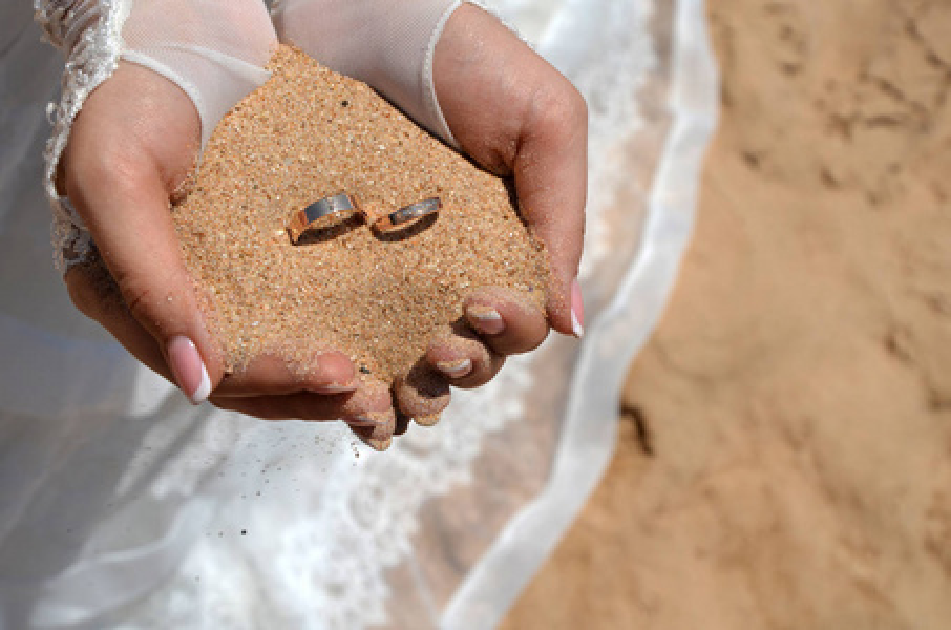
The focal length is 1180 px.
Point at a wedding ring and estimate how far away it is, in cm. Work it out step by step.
Pixel: (322, 215)
Edges: (288, 229), (355, 200)
Size in pixels = √((355 − 288)² + (229 − 200)²) = 73 px
Actual size ≈ 2.1 cm
Depth = focal length × actual size ÷ size in pixels = 1180 × 2.1 ÷ 73 = 33.9 cm
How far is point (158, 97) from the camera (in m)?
0.33
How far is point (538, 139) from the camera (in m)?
0.36
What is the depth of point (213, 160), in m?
0.35
